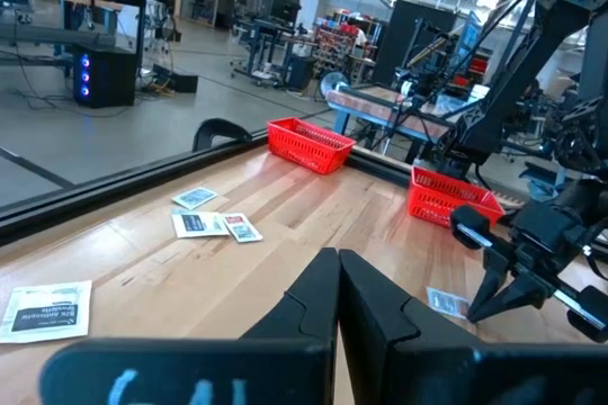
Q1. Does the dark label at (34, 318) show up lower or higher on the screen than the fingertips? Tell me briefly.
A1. In the frame, the dark label at (34, 318) appears lower than the fingertips.

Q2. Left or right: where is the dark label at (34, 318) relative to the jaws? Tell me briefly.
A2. left

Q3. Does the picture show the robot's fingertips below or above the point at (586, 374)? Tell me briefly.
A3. The robot's fingertips appear above the point at (586, 374) in the picture.

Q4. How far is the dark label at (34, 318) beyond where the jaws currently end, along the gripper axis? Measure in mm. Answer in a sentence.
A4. It's 112 mm.

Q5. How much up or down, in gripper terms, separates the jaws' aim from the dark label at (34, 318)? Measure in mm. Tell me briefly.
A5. Target offset 104 mm down.

